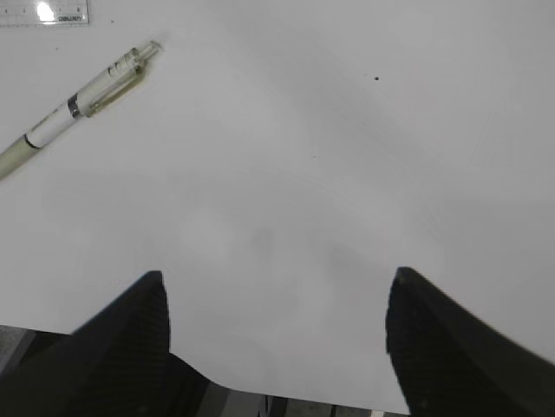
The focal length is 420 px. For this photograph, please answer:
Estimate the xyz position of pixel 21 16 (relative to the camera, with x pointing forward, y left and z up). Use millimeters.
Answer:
(246, 148, 101)

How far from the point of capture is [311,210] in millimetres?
257

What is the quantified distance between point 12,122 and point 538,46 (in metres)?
0.303

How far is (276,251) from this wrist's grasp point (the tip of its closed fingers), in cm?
14.4

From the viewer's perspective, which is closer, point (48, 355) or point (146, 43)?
point (48, 355)

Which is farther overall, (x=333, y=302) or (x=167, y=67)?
(x=333, y=302)

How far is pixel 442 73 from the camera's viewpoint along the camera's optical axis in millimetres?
234

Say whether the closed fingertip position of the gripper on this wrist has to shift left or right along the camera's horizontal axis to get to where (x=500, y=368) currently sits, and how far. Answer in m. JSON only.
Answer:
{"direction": "right", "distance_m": 0.038}

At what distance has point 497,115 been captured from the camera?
236mm

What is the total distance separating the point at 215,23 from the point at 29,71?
11.6cm

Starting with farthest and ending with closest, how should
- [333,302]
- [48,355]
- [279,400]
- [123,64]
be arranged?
[279,400], [333,302], [123,64], [48,355]

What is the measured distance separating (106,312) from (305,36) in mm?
189

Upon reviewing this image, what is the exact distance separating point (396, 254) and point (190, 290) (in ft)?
0.434

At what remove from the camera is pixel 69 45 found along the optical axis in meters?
0.249

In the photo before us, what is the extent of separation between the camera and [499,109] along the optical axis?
23.5 cm

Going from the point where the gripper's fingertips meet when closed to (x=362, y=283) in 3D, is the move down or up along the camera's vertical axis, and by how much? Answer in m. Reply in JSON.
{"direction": "down", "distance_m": 0.031}

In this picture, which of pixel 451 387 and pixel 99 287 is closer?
pixel 451 387

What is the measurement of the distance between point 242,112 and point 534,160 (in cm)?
16.6

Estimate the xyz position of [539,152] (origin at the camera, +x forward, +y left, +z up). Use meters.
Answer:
(0.238, -0.144, 0.022)

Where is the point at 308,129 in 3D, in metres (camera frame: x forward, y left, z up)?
(0.247, -0.017, 0.036)

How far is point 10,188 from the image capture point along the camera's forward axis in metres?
0.271

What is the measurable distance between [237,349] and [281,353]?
0.096ft

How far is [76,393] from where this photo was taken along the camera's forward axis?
6.7cm

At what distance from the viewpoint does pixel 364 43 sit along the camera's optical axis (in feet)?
0.768

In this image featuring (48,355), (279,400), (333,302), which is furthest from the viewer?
(279,400)

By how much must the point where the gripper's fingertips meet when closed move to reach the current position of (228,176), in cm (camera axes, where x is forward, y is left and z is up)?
(13.6, 2.9, 3.5)

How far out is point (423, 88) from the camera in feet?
0.775
